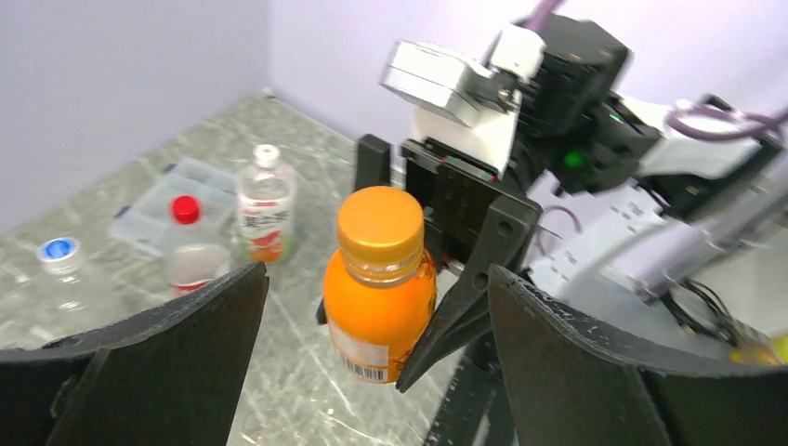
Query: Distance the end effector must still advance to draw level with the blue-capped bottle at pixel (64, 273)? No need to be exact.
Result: about 0.14 m
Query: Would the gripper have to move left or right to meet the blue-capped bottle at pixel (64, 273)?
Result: left
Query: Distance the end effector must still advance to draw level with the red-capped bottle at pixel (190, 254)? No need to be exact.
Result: about 0.21 m
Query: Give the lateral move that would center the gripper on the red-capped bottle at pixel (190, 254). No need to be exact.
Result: 0.25 m left
